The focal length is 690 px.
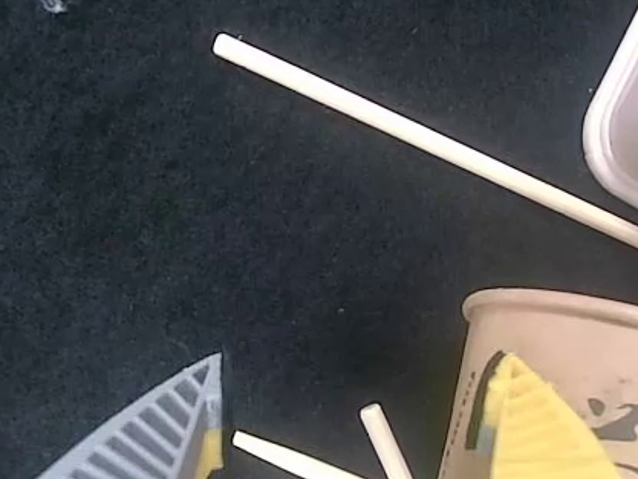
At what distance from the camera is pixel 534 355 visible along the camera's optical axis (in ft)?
0.439

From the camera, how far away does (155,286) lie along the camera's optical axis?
177 mm

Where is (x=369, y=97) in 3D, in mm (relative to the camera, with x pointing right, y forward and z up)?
(13, 188, 38)

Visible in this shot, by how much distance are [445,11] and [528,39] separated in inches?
0.95

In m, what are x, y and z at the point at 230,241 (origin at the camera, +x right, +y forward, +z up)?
(-0.023, 0.181, 0.000)

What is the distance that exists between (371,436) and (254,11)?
116 millimetres

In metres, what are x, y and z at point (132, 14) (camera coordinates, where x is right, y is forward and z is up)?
(-0.048, 0.181, 0.057)

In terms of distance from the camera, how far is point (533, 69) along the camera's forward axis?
7.69 inches

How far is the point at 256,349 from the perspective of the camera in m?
0.180

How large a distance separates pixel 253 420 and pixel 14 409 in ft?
0.194

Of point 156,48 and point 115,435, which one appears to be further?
point 156,48

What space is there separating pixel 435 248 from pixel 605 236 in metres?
0.048

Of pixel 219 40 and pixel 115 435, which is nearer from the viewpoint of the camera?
pixel 115 435

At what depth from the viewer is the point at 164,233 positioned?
178mm

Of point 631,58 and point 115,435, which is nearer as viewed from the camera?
point 115,435

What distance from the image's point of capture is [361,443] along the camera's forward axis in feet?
0.598

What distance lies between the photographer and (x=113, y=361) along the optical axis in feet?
0.569

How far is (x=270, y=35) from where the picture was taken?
0.610ft

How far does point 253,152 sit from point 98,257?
0.048 m

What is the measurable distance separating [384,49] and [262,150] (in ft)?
0.141

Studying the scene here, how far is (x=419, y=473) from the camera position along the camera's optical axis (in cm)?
18.4
